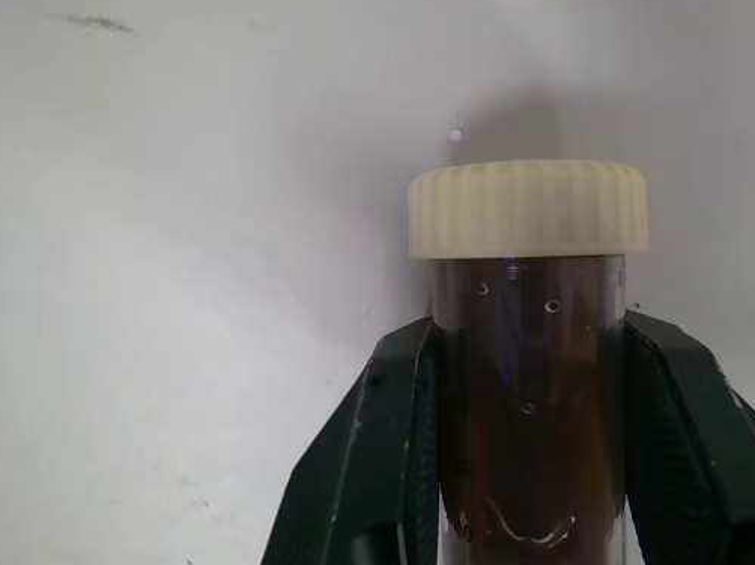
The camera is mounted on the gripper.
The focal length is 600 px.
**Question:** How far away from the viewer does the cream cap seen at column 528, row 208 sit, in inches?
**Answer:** 3.0 inches.

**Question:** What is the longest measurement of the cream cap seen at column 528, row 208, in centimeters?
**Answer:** 3.3 centimeters.

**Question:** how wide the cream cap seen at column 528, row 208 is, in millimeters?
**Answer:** 12 millimeters.

